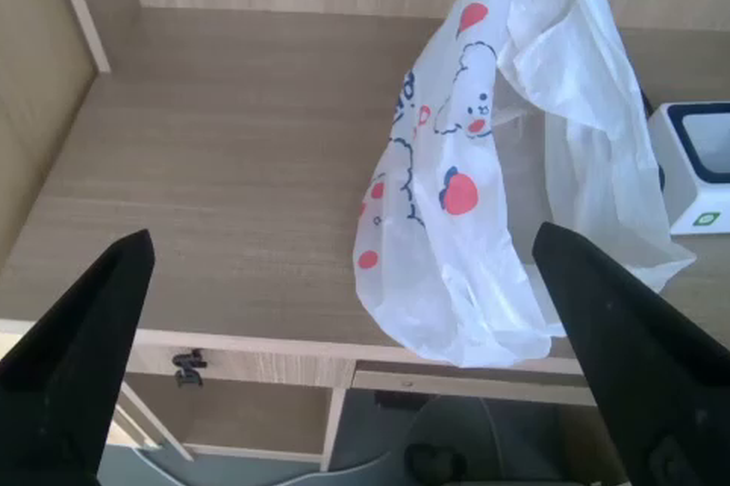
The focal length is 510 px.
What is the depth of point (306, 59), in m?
0.620
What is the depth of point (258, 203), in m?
0.492
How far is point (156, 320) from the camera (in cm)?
42.3
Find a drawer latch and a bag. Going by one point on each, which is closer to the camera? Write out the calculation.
Drawer latch: pixel (190, 362), depth ≈ 45.9 cm
Bag: pixel (518, 150), depth ≈ 51.5 cm
Comparison: 45.9 < 51.5
Closer to the camera: drawer latch
